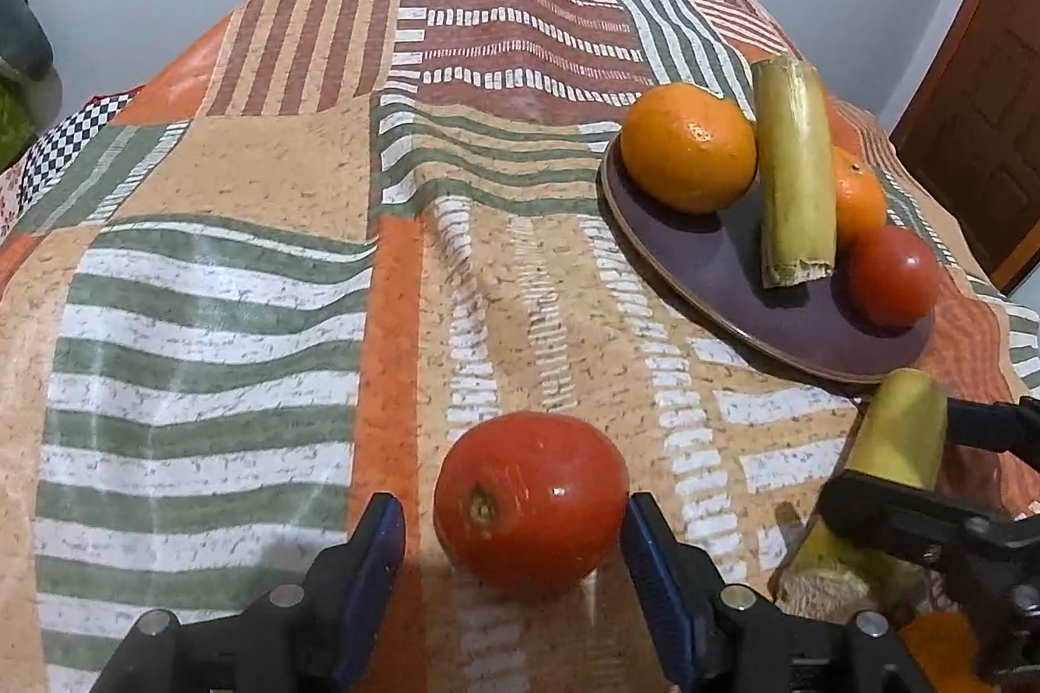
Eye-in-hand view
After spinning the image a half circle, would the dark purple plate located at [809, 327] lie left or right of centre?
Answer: left
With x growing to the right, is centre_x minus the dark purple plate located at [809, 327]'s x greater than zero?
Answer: no
